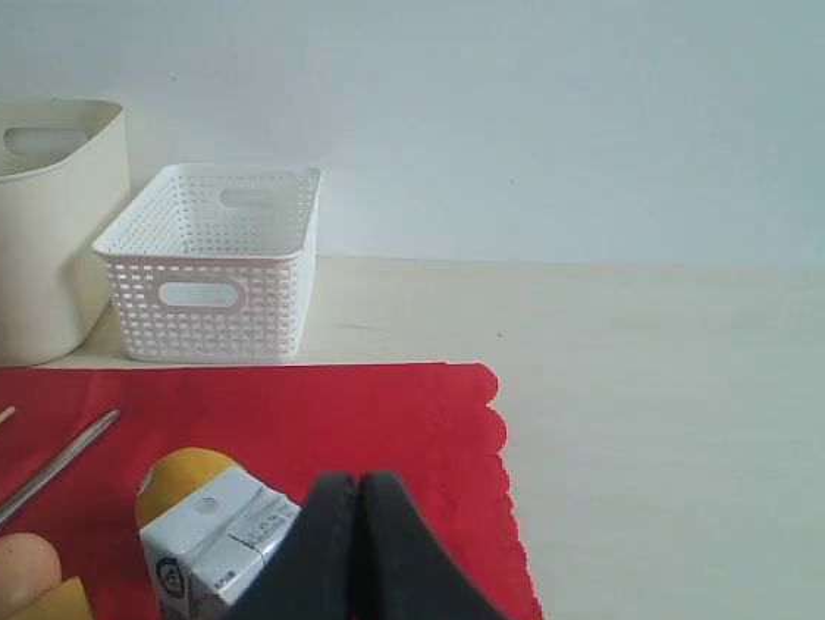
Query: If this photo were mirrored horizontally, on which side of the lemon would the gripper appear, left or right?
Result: Left.
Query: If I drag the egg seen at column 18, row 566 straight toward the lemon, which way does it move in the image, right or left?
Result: Right.
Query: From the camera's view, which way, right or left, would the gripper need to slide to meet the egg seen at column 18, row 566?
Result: Left.
